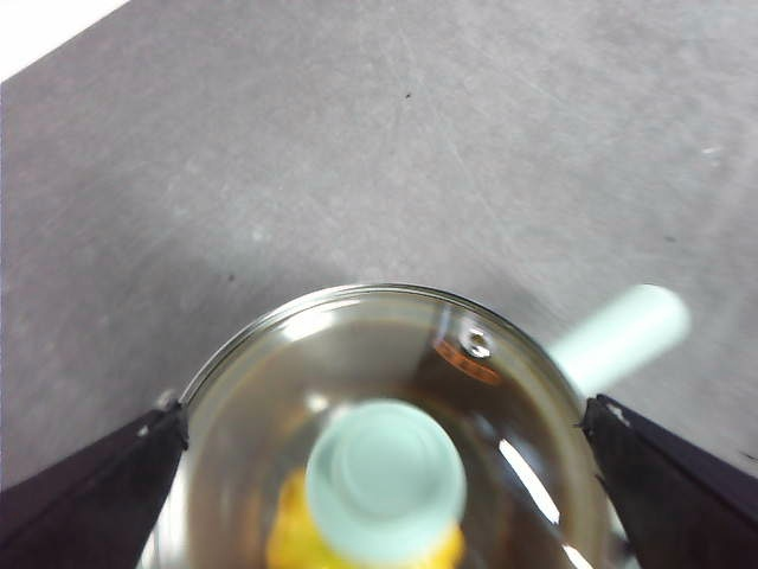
Depth estimate for the lid near (357,344), please. A rough figure will do.
Answer:
22 cm
Left of the end effector or right of it, where's the lid near (357,344)?
Answer:
left
What's the sideways correction so the jaws line up with the pumpkin near (290,543)? A rough figure will do.
Answer:
4 cm to the left
how far is the pumpkin near (290,543) in front of gripper along the direction its pointing
A rough figure will do.
Answer:
4 cm
